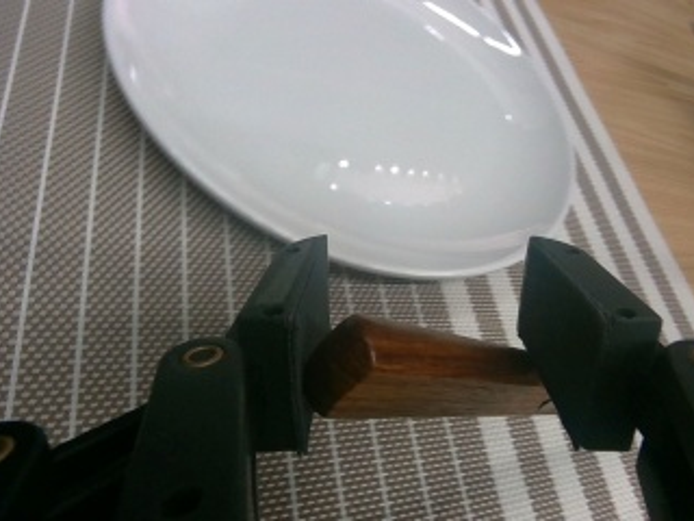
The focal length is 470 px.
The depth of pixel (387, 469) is 13.4 cm.
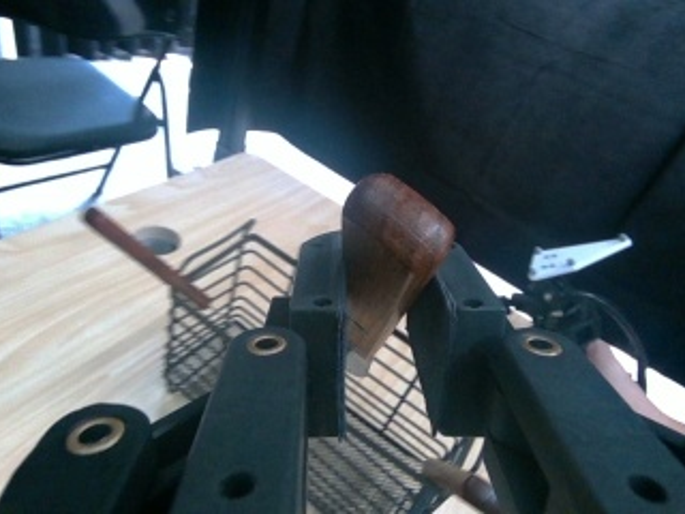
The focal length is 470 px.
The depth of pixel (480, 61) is 122.6 cm.
